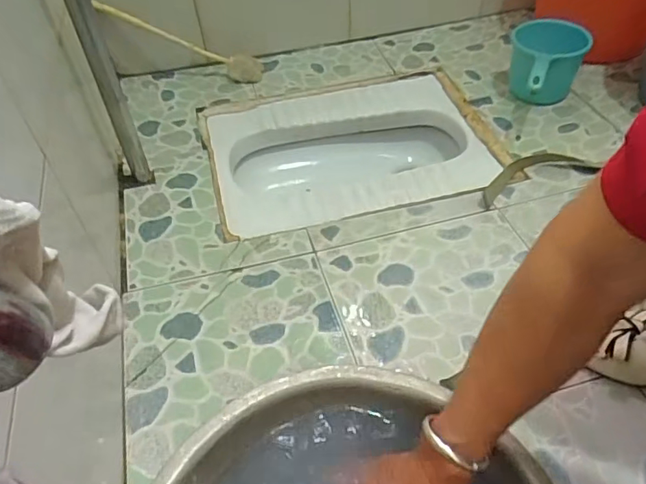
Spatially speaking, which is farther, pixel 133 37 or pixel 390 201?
pixel 133 37

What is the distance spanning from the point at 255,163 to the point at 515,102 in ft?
1.708

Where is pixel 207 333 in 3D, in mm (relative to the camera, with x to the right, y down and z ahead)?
(-151, 119, 676)

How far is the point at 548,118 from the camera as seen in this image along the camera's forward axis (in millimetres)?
967

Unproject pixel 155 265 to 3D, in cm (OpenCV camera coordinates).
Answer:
(-24.4, 3.4, 75.6)

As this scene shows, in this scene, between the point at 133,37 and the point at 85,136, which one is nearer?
the point at 85,136

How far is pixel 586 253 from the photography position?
32.2 cm

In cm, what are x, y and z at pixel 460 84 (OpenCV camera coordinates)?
(28.5, -32.6, 107.0)

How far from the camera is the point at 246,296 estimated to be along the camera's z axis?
71.5cm

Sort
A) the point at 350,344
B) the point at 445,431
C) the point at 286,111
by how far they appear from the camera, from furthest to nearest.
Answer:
the point at 286,111 > the point at 350,344 > the point at 445,431

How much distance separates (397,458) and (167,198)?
1.906 feet

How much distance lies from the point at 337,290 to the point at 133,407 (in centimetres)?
29.5

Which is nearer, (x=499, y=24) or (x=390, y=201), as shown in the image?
(x=390, y=201)

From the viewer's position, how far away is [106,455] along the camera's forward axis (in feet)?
1.844

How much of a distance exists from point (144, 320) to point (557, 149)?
29.28 inches

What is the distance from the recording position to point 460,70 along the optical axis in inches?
43.41

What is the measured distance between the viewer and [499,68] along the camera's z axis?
1097 millimetres

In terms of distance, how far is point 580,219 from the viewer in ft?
1.055

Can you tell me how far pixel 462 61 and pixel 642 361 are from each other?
760 mm

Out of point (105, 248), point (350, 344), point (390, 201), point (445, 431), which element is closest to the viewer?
point (445, 431)

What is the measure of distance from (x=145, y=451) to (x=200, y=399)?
0.257ft

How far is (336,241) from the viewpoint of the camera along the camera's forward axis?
2.572 ft

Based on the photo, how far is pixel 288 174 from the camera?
101.9cm
